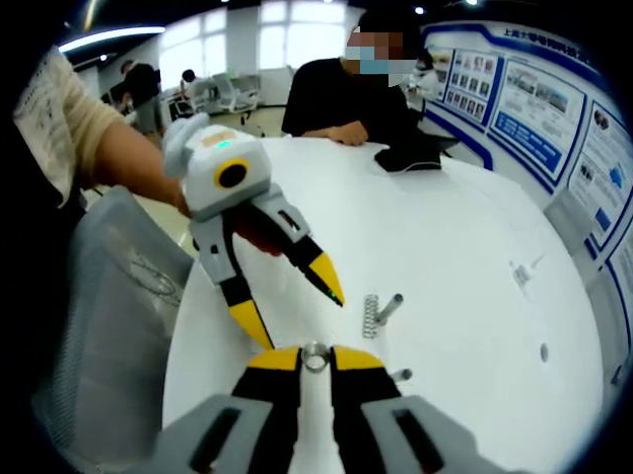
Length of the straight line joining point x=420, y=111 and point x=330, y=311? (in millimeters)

2394 millimeters.

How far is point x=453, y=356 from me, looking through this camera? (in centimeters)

19.7 centimeters.

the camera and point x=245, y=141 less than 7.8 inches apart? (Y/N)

Y.

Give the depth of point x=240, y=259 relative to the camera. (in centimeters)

28.4 centimeters.

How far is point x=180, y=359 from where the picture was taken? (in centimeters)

18.0 centimeters.

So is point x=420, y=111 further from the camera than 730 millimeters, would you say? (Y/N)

Y.

